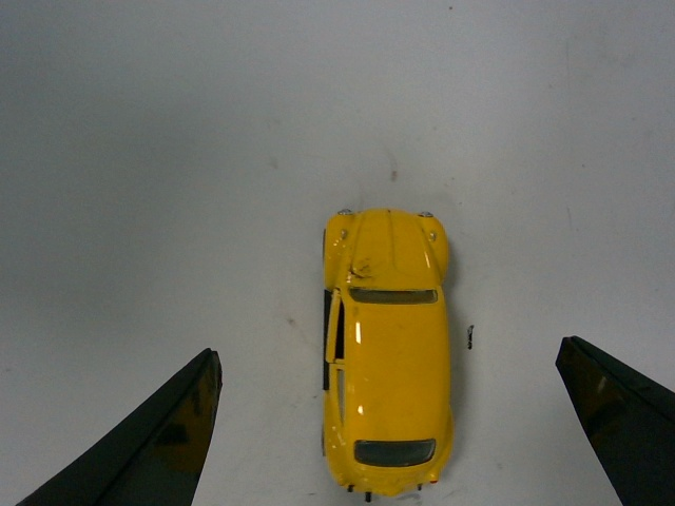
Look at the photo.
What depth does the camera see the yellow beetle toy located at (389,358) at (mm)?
133 mm
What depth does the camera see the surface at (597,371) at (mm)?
85 mm
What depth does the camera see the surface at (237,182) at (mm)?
175 mm
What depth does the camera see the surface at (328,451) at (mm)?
142 mm
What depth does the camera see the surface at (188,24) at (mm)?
191 mm
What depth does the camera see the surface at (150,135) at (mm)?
178 mm
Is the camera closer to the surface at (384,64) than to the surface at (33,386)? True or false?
false
